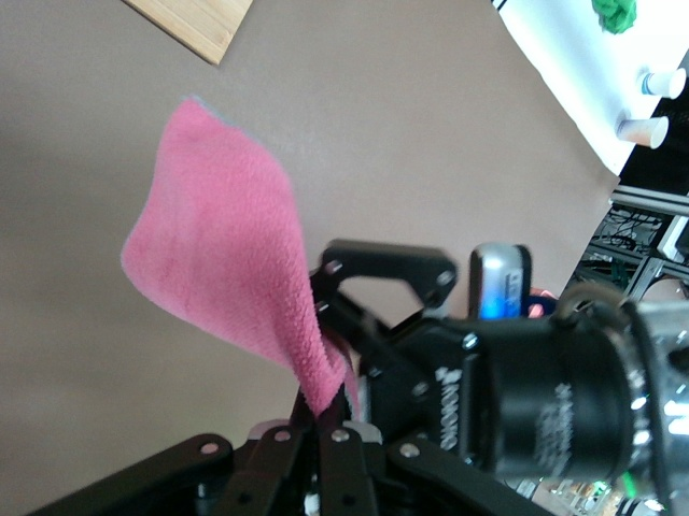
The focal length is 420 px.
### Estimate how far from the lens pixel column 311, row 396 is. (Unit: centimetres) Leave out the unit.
14.0

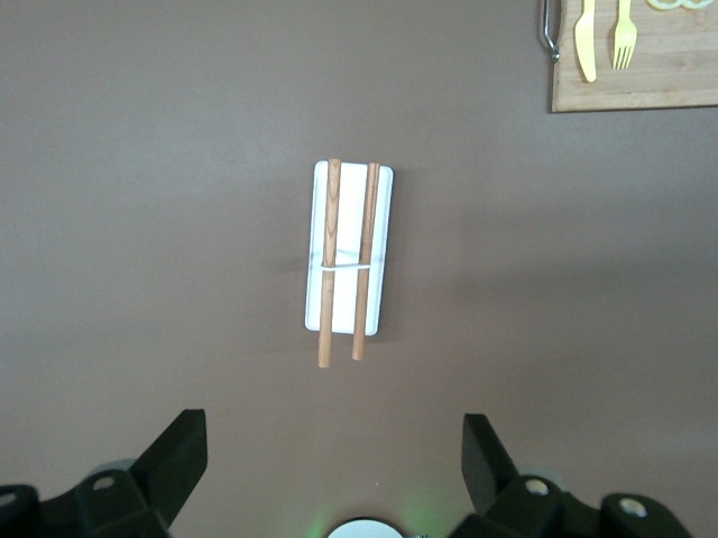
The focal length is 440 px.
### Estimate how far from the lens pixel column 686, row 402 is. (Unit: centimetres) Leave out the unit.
65.5

